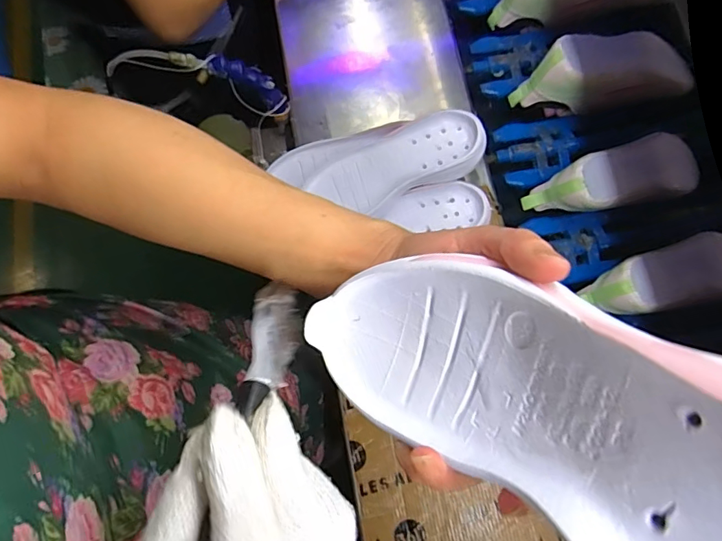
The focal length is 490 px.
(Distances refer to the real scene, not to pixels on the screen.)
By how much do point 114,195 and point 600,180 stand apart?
49.8 centimetres

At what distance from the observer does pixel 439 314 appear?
233mm

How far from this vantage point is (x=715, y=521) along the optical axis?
0.14 metres

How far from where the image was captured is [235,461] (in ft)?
0.61

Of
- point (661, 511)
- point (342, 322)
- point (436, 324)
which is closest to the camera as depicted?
point (661, 511)

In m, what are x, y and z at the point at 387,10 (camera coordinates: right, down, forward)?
(0.036, -0.353, 0.666)

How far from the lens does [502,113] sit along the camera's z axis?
691 mm

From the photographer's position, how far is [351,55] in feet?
2.18

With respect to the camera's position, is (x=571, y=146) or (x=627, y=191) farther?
(x=571, y=146)

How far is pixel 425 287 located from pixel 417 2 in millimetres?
569

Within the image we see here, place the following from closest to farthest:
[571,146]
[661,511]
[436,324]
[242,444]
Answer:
1. [661,511]
2. [242,444]
3. [436,324]
4. [571,146]

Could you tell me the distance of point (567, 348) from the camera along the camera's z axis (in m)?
0.18

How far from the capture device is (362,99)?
64.6 cm

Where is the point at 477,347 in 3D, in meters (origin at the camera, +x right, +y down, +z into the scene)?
(0.052, 0.034, 0.218)

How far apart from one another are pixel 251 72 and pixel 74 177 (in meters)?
0.36

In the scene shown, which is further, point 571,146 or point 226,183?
point 571,146

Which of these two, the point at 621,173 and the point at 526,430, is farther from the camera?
the point at 621,173

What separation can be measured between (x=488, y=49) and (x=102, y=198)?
58.2 centimetres

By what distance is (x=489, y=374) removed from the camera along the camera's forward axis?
213 mm

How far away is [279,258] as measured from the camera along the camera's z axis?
278mm

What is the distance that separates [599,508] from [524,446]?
0.04m

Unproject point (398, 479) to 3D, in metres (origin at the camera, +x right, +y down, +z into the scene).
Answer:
(0.042, 0.233, 0.546)
